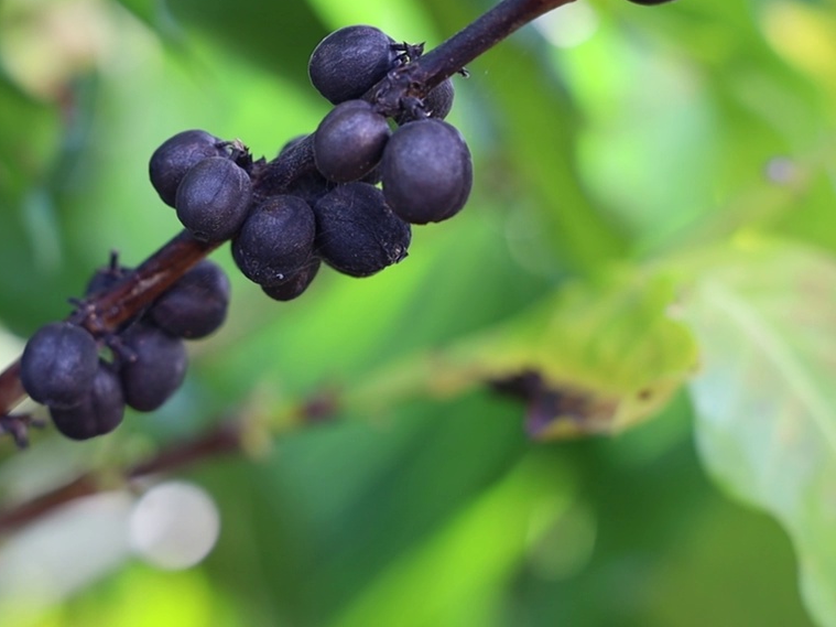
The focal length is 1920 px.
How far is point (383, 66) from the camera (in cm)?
22.4
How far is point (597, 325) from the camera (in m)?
0.33
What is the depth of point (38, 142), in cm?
34.9
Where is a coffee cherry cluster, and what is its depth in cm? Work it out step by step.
Location: (325, 175)
Endpoints: (186, 229), (448, 125)
Span in pixels = √((448 - 186)² + (229 - 125)²) = 282 px
True span ≈ 3.3 cm
Depth = focal length × true span / span in pixels = 1920 × 3.3 / 282 = 22.5 cm
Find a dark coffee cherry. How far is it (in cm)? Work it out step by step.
Location: (426, 171)
Endpoints: (422, 224), (432, 119)
Span in pixels = √((432 - 422)² + (224 - 119)²) = 105 px
True span ≈ 1.2 cm
Depth = focal length × true span / span in pixels = 1920 × 1.2 / 105 = 21.9 cm
